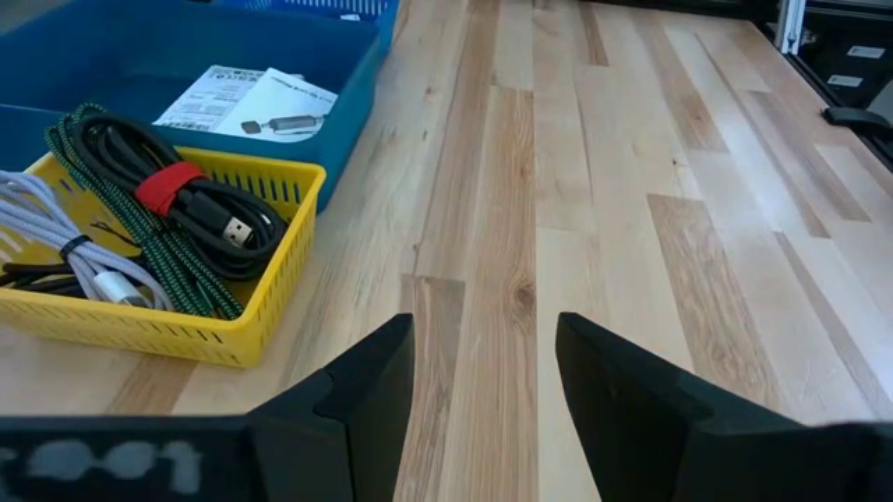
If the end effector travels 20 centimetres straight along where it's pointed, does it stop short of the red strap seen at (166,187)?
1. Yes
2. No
2
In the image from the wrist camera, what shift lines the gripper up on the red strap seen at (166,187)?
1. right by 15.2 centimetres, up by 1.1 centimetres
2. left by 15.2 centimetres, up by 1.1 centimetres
2
